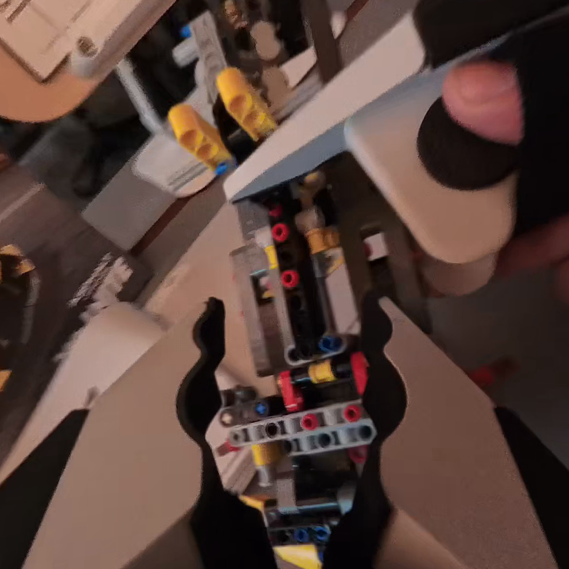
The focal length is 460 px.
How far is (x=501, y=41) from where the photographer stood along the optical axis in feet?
0.375

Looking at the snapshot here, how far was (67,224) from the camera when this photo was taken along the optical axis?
0.352 metres

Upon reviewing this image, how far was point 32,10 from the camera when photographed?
1.130 feet

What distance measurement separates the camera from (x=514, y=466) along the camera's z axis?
0.075 meters

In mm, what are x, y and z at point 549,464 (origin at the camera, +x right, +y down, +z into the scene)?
(47, 32, 75)

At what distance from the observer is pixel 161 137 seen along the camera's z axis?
1.817 ft

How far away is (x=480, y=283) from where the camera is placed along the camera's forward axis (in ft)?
0.529

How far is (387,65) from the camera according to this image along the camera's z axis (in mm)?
120

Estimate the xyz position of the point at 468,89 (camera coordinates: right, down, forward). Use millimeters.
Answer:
(42, -42, 111)

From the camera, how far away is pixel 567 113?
0.101 metres

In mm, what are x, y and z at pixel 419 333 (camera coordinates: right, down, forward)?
(35, 14, 115)

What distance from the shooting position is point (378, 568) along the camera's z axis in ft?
0.240
